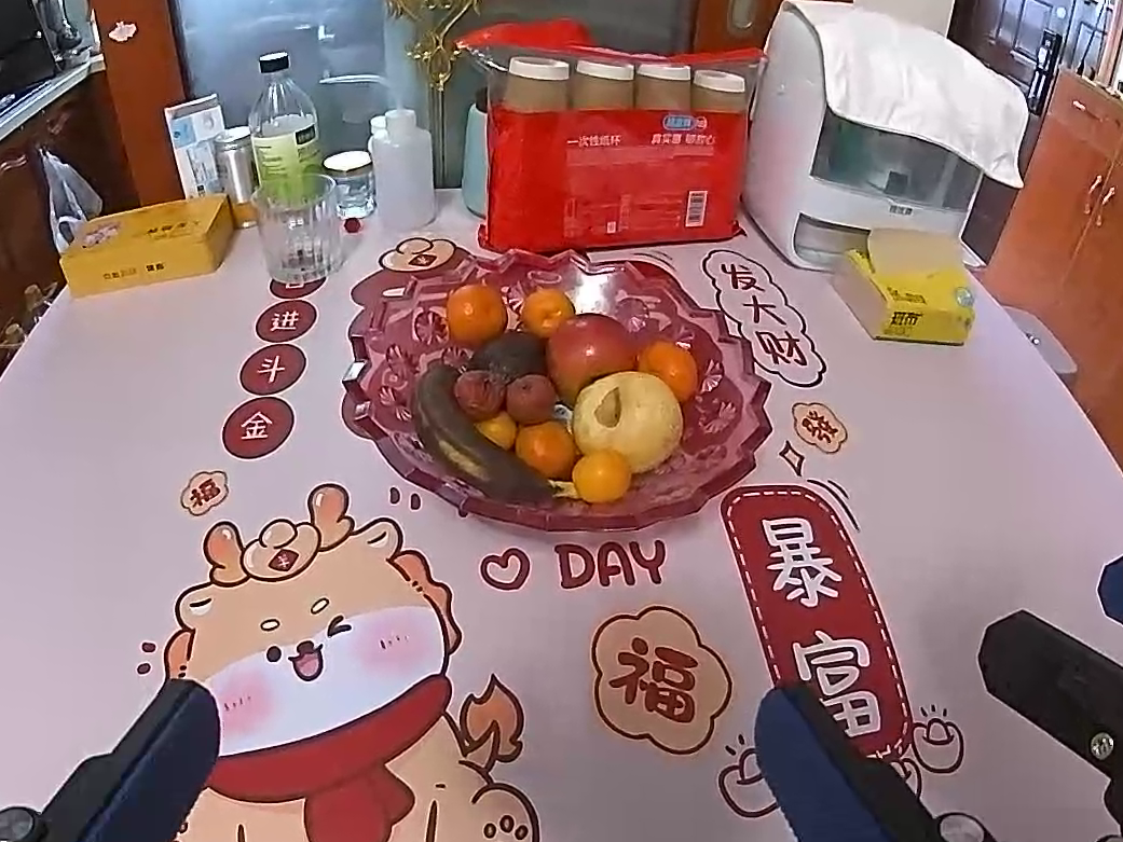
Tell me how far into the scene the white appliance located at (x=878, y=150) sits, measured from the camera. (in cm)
51.4 centimeters
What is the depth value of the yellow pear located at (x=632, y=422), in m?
0.396 meters
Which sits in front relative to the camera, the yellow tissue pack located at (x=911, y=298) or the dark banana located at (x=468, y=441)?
the dark banana
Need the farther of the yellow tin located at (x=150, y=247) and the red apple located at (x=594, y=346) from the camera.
the yellow tin
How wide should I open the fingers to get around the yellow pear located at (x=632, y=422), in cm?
7.1 centimeters
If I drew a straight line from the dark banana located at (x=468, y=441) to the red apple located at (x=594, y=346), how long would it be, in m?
0.123 meters
